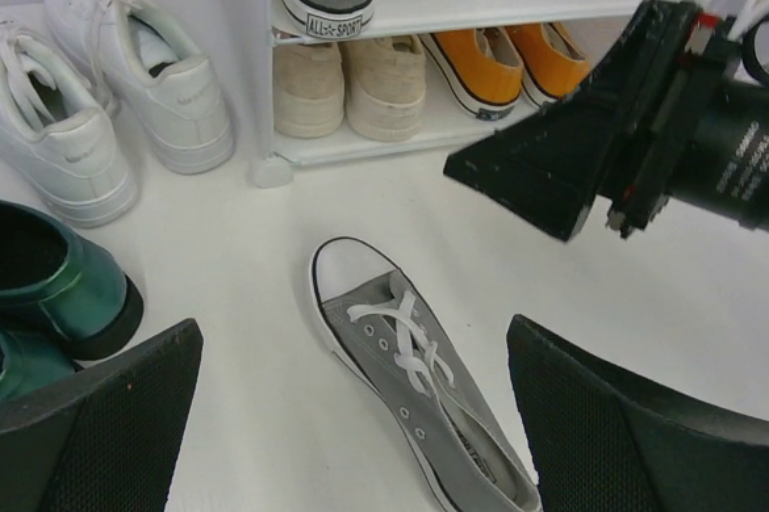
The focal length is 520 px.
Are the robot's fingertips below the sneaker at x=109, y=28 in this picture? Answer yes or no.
Yes.

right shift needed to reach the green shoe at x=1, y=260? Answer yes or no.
No

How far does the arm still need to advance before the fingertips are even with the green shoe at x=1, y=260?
15.3cm more.

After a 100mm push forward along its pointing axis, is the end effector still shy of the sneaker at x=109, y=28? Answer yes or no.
Yes

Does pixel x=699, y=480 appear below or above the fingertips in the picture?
In the picture, pixel x=699, y=480 is below the fingertips.

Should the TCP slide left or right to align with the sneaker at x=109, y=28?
Left!

